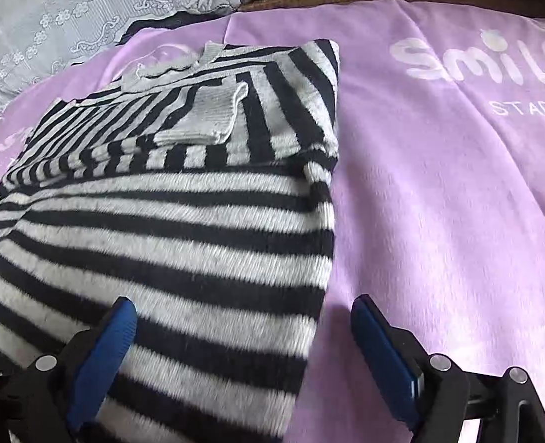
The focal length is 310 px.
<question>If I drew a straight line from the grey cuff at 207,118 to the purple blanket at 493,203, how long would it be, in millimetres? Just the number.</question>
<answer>202</answer>
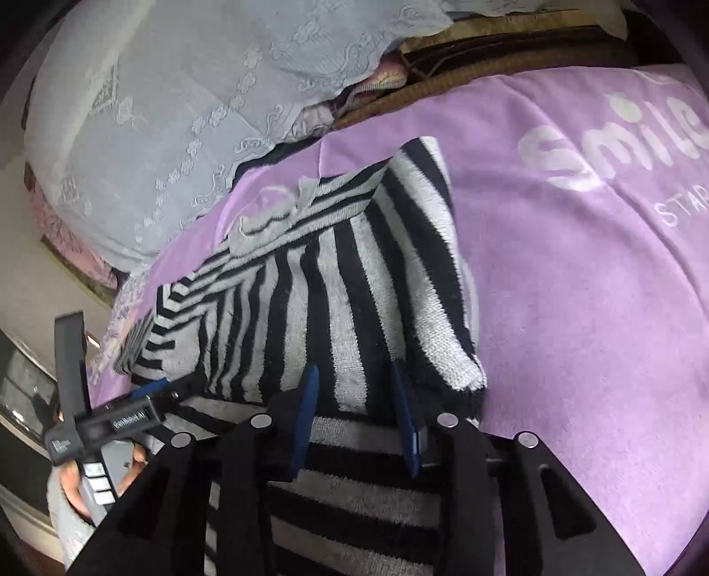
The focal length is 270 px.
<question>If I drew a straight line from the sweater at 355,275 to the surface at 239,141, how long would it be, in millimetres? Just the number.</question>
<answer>561</answer>
